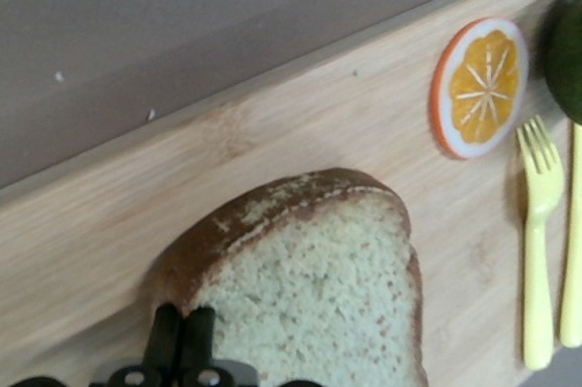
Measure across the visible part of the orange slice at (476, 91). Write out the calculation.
Actual span ≈ 5.7 cm
Endpoints: (458, 157), (498, 18)
Span in the image = √((498 - 458)² + (157 - 18)²) = 145 px
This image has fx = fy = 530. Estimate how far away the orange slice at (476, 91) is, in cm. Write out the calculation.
Depth = focal length × actual span / span in the image = 530 × 5.7 / 145 = 20.8 cm
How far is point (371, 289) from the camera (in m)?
0.188
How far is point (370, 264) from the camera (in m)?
0.184
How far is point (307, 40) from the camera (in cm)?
18.8
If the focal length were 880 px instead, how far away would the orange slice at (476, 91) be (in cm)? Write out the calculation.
Depth = focal length × actual span / span in the image = 880 × 5.7 / 145 = 34.6 cm
